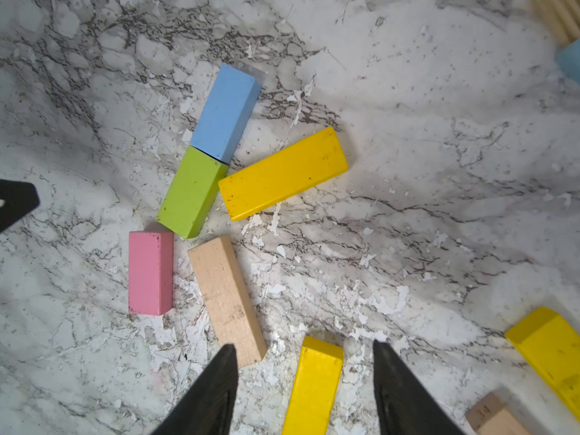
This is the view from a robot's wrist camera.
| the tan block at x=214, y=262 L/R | left |
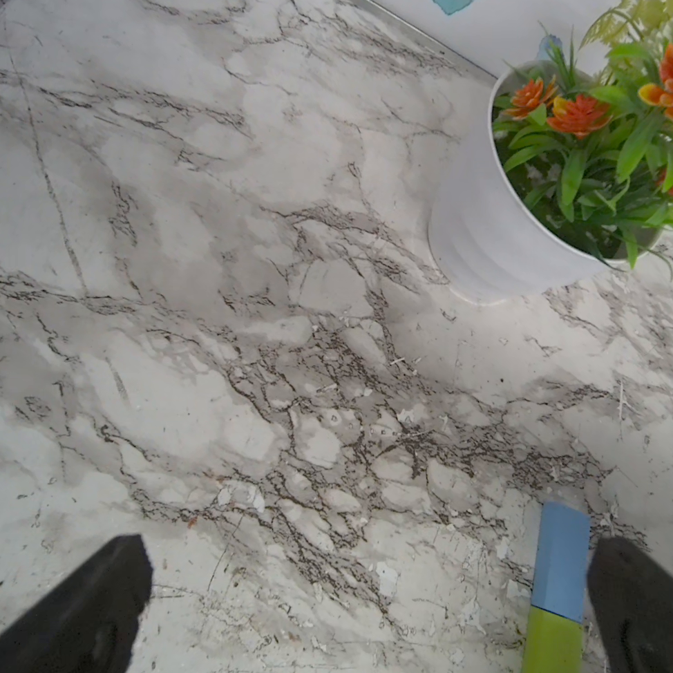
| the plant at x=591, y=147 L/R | right |
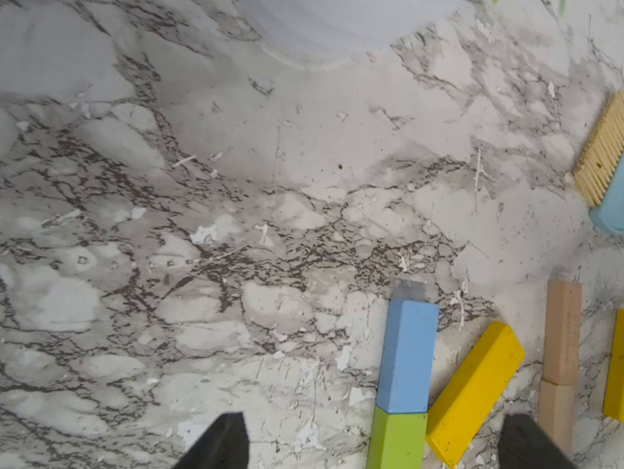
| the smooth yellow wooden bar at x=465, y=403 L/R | right |
